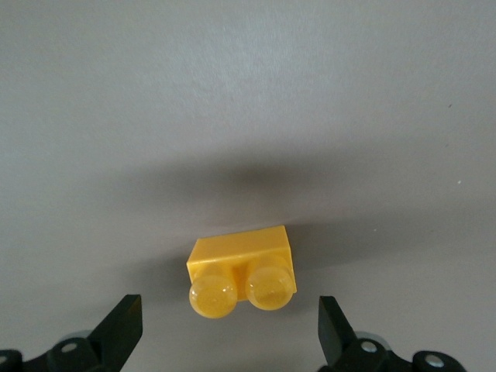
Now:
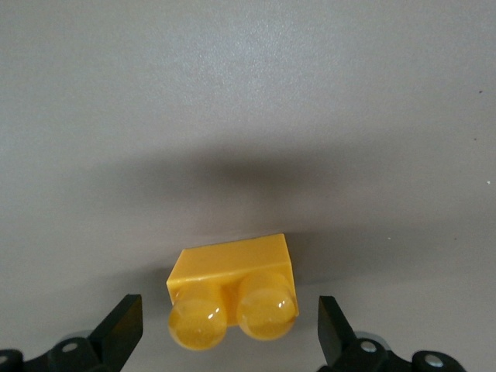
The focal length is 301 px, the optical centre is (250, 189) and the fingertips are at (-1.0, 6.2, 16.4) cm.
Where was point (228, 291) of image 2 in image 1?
[238, 271]
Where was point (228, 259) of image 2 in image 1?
[237, 245]
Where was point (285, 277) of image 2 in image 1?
[285, 259]
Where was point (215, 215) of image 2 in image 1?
[225, 209]
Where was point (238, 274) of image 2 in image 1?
[246, 257]
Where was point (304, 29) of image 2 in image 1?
[301, 53]
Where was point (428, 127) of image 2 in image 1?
[406, 135]
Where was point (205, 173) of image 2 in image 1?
[218, 174]
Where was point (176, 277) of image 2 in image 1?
[194, 259]
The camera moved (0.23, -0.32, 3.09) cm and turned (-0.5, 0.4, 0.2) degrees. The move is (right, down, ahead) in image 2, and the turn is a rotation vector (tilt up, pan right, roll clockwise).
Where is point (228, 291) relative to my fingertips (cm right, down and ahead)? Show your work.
In image 1: (238, 271)
Lens distortion: small
Without the rotation = (238, 271) rotated by (0.5, -0.4, -0.2) degrees = (236, 268)
Shift in y = 268 - 291 = -23 px
Pixels from centre = 268 - 189 = 79 px
Depth = (focal length * move down - pixels from centre * move ahead) / shift = (301 * (-0.32) - 79 * 3.09) / (-23) = (-96.32 - 244.11) / (-23) = -340.43 / (-23) = 14.8 cm
Right of the camera = (x - centre x) * depth / focal length = (228 - 250) * 14.8 / 301 = -1.1 cm
Down from the camera = (y - centre y) * depth / focal length = (291 - 189) * 14.8 / 301 = 5.0 cm
Offset = (right, down, depth) - fingertips = (-1.1, 5.0, 14.8) - (-1.0, 6.2, 16.4) = (-0.1, -1.2, -1.6) cm
Between the fingers? maybe
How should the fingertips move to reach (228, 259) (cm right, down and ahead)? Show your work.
In image 1: (237, 245)
Lens distortion: small
Without the rotation = (237, 245) rotated by (0.5, -0.4, -0.2) degrees = (235, 242)
Shift in y = 242 - 259 = -17 px
Pixels from centre = 242 - 189 = 53 px
Depth = (focal length * move down - pixels from centre * move ahead) / shift = (301 * (-0.32) - 53 * 3.09) / (-17) = (-96.32 - 163.77) / (-17) = -260.09 / (-17) = 15.3 cm
Right of the camera = (x - centre x) * depth / focal length = (228 - 250) * 15.3 / 301 = -1.1 cm
Down from the camera = (y - centre y) * depth / focal length = (259 - 189) * 15.3 / 301 = 3.6 cm
Offset = (right, down, depth) - fingertips = (-1.1, 3.6, 15.3) - (-1.0, 6.2, 16.4) = (-0.1, -2.6, -1.1) cm
Between the fingers? no
